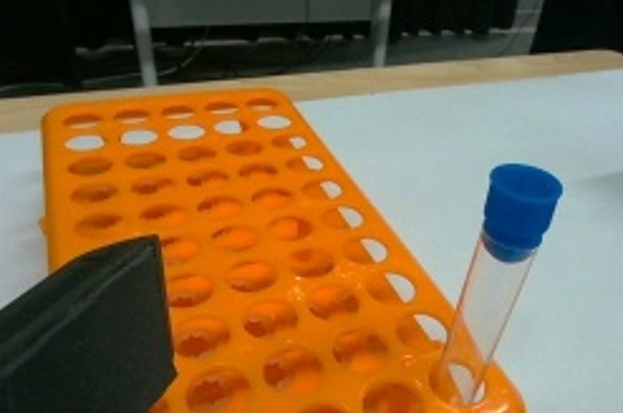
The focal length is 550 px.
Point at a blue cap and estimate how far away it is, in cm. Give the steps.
Location: (520, 207)
Opposite edges: (511, 260), (528, 166)
Size in the image = √((528 − 511)² + (260 − 166)²) = 96 px
Physical size ≈ 2.2 cm
Depth = focal length × physical size / size in the image = 550 × 2.2 / 96 = 12.6 cm
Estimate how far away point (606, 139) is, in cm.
43.5
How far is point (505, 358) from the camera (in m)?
0.24
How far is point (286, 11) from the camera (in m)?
1.70
